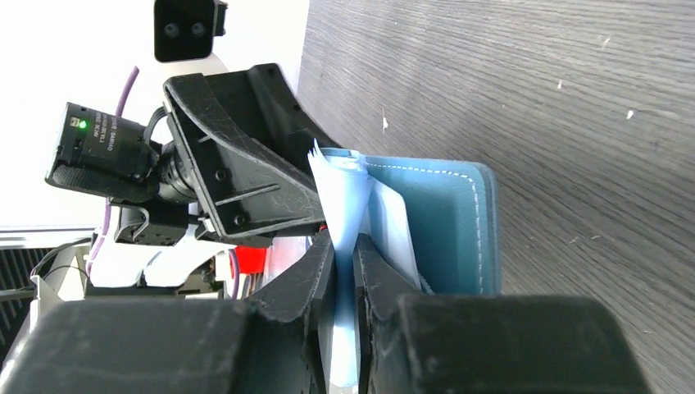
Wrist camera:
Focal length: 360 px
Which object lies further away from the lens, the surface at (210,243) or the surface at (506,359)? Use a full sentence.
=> Of the surface at (210,243) and the surface at (506,359), the one sitting further away is the surface at (210,243).
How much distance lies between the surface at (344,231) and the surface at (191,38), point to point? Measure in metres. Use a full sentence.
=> A string stretched from the surface at (344,231) to the surface at (191,38) would measure 0.191 m.
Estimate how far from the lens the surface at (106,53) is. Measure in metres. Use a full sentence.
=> The camera sees the surface at (106,53) at a depth of 0.537 m.
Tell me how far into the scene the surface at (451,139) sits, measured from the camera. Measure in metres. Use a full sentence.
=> The picture puts the surface at (451,139) at a depth of 0.230 m.
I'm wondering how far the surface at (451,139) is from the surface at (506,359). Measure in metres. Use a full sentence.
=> The surface at (506,359) and the surface at (451,139) are 0.213 m apart.
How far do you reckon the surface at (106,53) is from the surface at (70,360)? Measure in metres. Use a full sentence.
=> The actual distance between the surface at (106,53) and the surface at (70,360) is close to 0.658 m.
